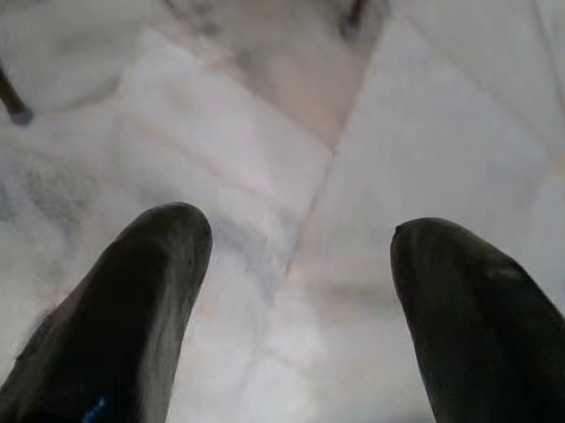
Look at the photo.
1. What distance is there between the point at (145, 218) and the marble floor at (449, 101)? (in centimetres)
70.1 centimetres
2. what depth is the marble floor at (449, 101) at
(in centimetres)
71.2 centimetres
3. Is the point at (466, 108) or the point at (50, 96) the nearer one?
the point at (50, 96)
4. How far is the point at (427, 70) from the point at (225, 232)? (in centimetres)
38.1 centimetres
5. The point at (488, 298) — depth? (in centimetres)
6.9 centimetres
